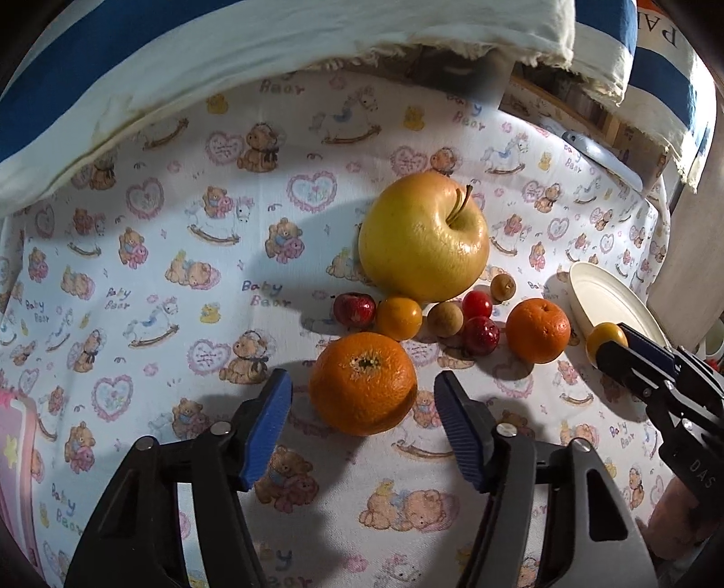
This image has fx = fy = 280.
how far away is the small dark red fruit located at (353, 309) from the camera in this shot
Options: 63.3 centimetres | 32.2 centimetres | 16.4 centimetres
16.4 centimetres
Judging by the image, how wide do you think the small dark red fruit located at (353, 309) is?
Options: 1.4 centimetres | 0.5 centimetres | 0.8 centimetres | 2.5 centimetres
2.5 centimetres
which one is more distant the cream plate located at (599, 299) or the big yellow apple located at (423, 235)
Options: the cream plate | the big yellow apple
the cream plate
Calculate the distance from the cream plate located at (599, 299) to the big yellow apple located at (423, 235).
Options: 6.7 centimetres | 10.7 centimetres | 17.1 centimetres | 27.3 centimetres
27.3 centimetres
